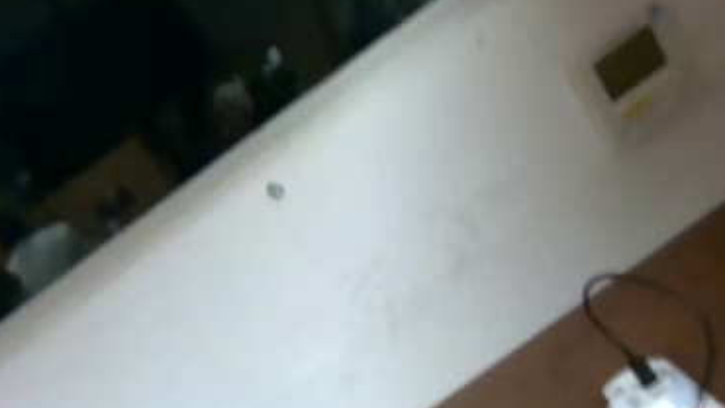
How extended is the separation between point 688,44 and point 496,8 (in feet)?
0.756

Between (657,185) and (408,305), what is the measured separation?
0.338 meters

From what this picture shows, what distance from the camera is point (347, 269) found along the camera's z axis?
28.99 inches

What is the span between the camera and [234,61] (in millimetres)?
716

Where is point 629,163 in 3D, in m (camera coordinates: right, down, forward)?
(0.322, -0.048, 0.751)

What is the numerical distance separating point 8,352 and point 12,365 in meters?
0.016

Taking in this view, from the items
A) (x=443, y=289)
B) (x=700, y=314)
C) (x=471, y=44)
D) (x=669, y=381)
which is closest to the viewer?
(x=669, y=381)

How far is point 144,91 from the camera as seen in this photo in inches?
28.00

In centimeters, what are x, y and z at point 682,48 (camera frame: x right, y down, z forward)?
(36.7, -17.8, 71.9)

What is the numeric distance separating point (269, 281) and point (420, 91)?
272 millimetres

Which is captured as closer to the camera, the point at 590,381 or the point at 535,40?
the point at 590,381

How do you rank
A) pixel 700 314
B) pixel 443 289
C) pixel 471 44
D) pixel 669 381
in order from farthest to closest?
1. pixel 443 289
2. pixel 471 44
3. pixel 700 314
4. pixel 669 381

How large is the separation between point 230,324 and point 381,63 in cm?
33.9

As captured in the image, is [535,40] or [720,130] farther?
[720,130]

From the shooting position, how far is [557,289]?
773mm

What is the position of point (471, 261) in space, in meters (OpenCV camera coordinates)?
(0.131, 0.070, 0.752)

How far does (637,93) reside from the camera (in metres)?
0.721

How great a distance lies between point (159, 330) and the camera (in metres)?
0.725

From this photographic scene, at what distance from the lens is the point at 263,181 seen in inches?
27.80

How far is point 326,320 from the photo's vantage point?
0.746 meters

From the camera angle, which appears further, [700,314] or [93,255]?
[93,255]

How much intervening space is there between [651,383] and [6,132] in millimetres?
687

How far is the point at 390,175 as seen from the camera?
2.364 feet
